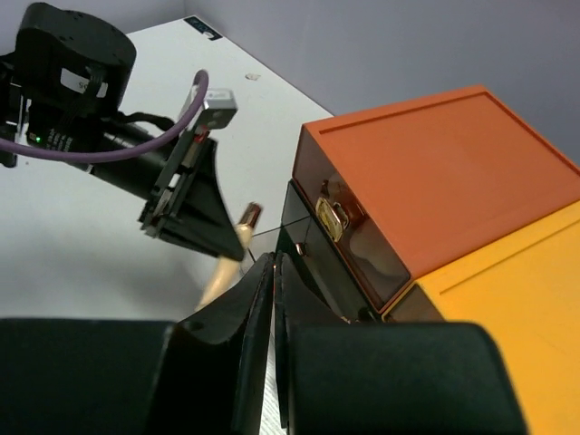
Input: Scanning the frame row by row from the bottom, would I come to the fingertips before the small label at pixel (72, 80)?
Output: yes
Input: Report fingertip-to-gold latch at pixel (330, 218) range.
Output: 16.4 cm
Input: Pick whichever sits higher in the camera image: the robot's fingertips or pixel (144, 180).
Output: pixel (144, 180)
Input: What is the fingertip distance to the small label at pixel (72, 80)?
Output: 21.4 cm
